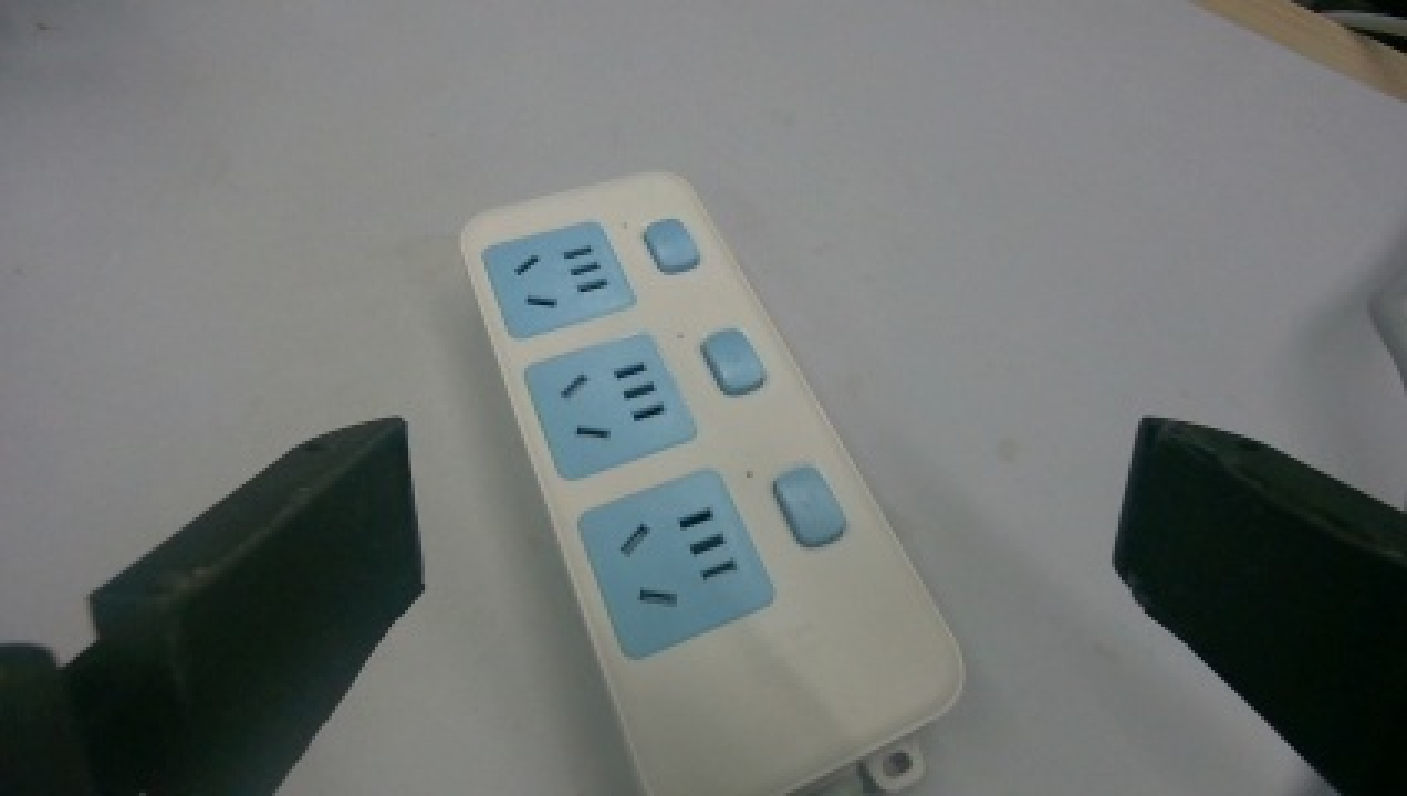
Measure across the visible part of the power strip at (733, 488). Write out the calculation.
Actual size ≈ 6.7 cm
Endpoints: (562, 547), (841, 451)
Size in the image = √((841 − 562)² + (547 − 451)²) = 295 px
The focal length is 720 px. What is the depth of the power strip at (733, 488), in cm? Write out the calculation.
Distance = focal length × actual size ÷ size in the image = 720 × 6.7 ÷ 295 = 16.4 cm
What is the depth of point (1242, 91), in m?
0.30
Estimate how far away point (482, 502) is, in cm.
19.0
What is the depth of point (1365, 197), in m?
0.27
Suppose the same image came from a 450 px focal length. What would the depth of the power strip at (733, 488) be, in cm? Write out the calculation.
Distance = focal length × actual size ÷ size in the image = 450 × 6.7 ÷ 295 = 10.2 cm
